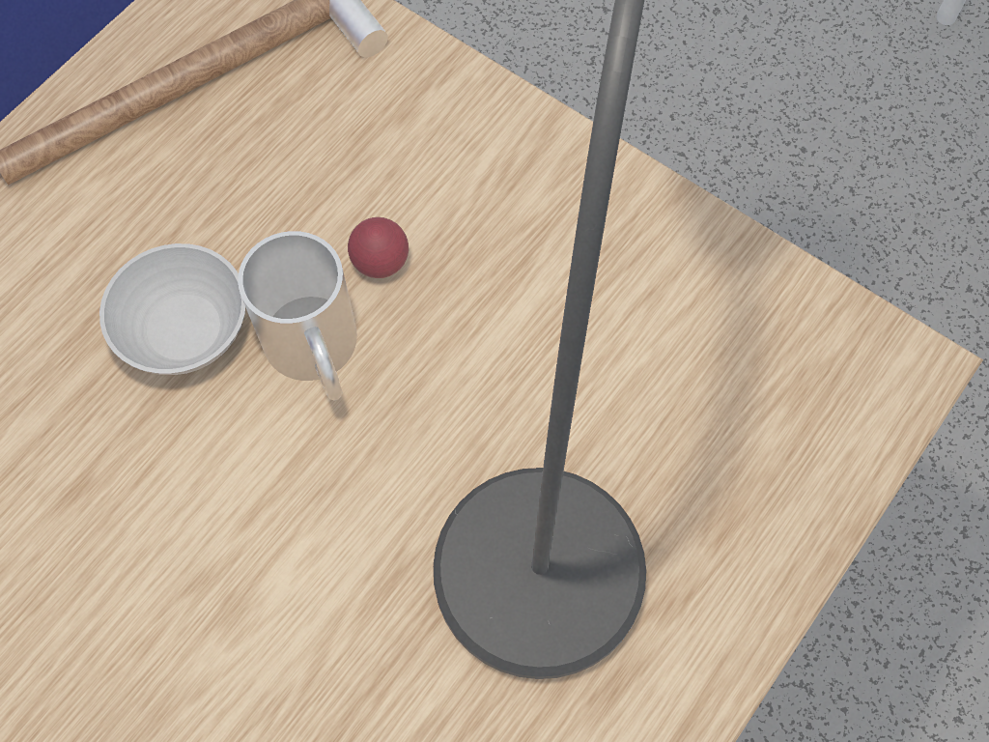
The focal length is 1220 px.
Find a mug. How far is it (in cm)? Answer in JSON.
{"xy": [296, 291], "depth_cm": 84.9}
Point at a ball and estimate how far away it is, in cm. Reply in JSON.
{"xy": [378, 247], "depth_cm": 83.4}
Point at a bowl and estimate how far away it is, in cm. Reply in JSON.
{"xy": [172, 309], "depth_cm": 85.5}
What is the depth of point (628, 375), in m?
0.84
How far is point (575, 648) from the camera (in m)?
0.74
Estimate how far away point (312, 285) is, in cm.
84.4
